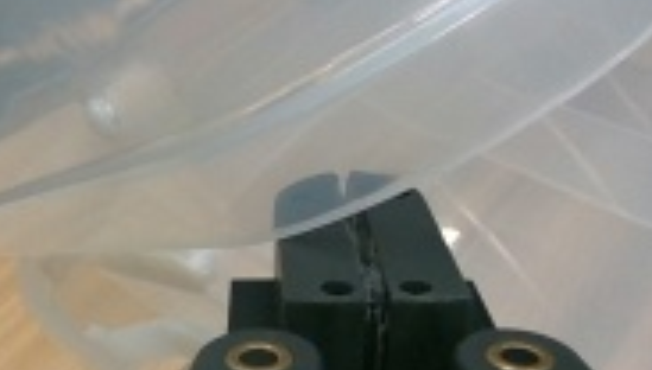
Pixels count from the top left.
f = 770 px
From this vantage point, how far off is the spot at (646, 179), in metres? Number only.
0.343

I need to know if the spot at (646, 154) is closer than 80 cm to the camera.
yes

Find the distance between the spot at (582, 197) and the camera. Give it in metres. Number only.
0.336

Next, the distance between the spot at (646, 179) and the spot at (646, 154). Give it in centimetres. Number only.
1.5

